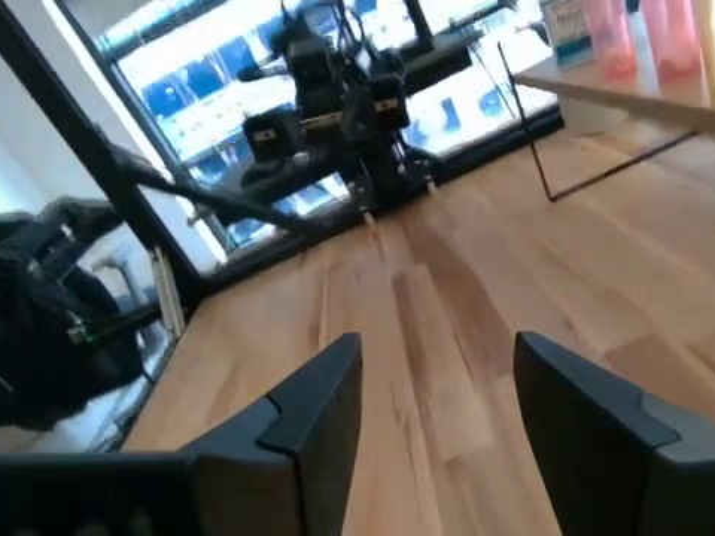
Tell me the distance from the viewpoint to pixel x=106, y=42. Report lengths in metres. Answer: Pixel x=106, y=42 sits about 2.770 metres away.
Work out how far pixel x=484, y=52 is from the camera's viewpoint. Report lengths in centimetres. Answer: Estimated at 107.2 centimetres.
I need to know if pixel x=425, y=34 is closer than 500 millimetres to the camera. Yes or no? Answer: no
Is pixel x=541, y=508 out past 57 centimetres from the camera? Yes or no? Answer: no
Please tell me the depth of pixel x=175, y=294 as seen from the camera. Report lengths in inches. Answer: Around 29.9 inches.
